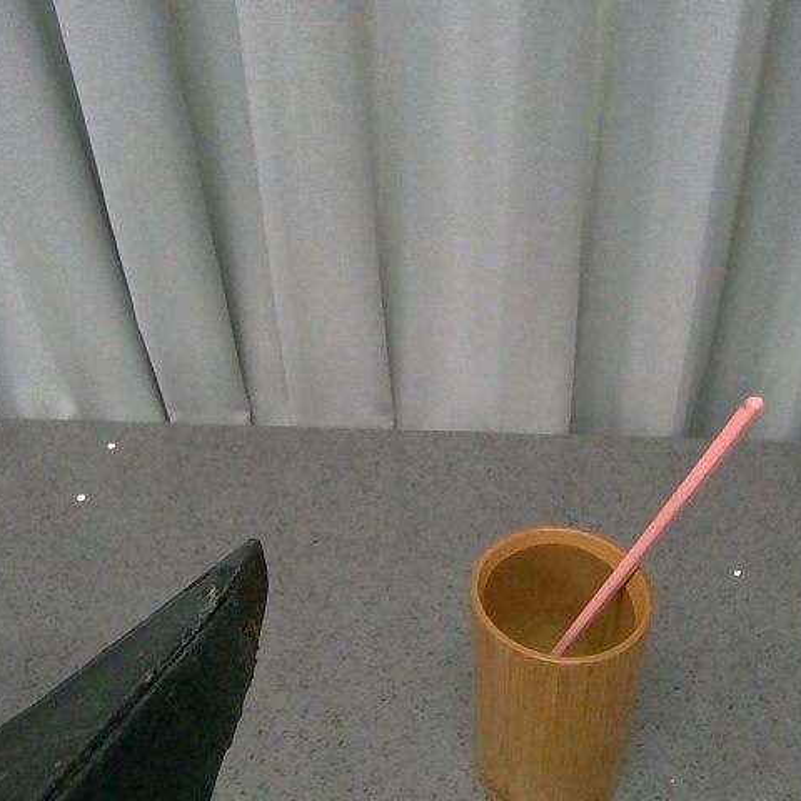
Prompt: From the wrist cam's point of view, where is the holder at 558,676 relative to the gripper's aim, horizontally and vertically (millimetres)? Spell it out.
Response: Right by twenty-eight millimetres, down by one hundred sixty-three millimetres

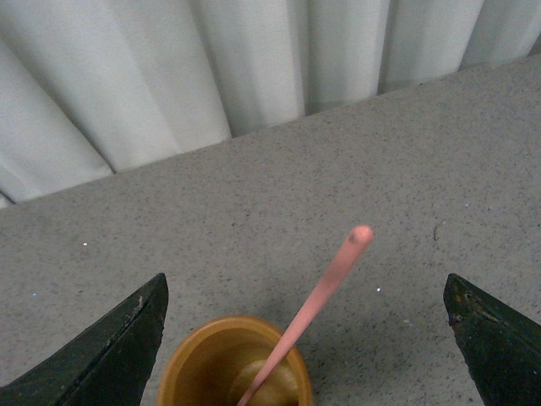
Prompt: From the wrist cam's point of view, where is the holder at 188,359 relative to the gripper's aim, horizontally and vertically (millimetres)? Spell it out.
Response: Left by fifty-six millimetres, down by one hundred five millimetres

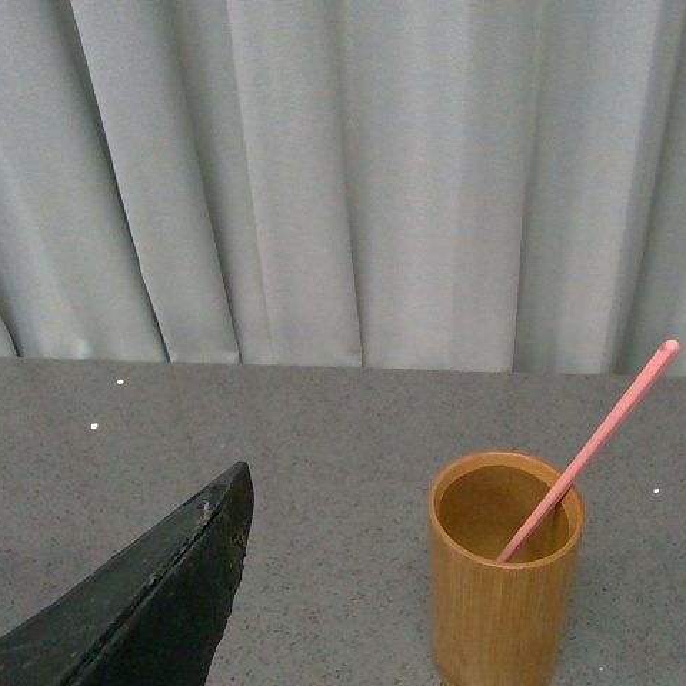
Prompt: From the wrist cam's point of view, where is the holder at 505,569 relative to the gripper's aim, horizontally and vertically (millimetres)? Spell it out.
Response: Right by twenty-eight millimetres, down by one hundred fifty-six millimetres

